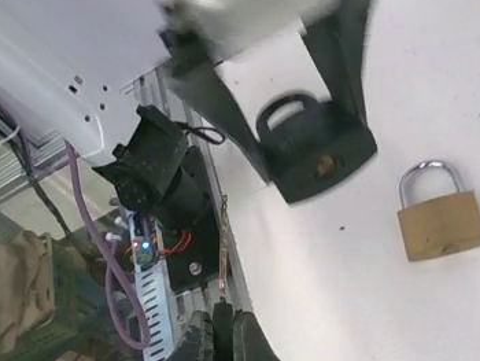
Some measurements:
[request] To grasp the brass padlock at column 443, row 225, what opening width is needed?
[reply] Around 6.6 centimeters across.
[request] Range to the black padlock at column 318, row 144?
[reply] It's roughly 27.7 centimeters from the lens.
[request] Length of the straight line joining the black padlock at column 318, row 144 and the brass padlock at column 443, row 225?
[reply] Roughly 22.6 centimeters in a straight line.
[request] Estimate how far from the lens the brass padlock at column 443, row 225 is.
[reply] Close to 45.5 centimeters.
